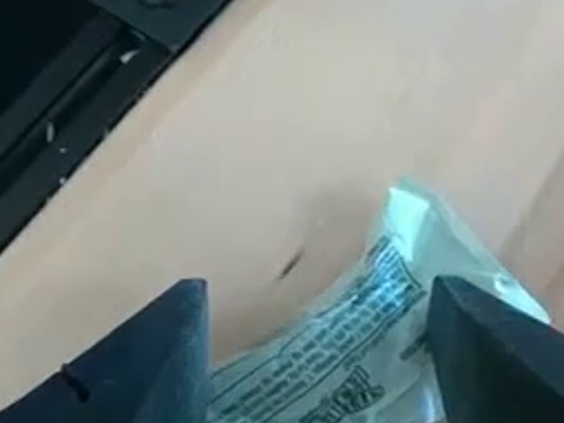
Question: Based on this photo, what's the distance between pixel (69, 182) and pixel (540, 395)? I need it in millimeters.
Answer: My estimate is 87 millimeters.

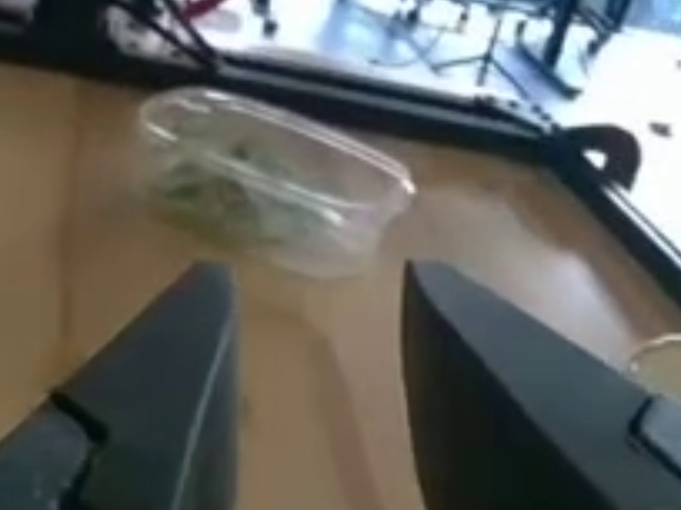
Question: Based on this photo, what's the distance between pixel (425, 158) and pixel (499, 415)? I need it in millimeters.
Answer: My estimate is 687 millimeters.

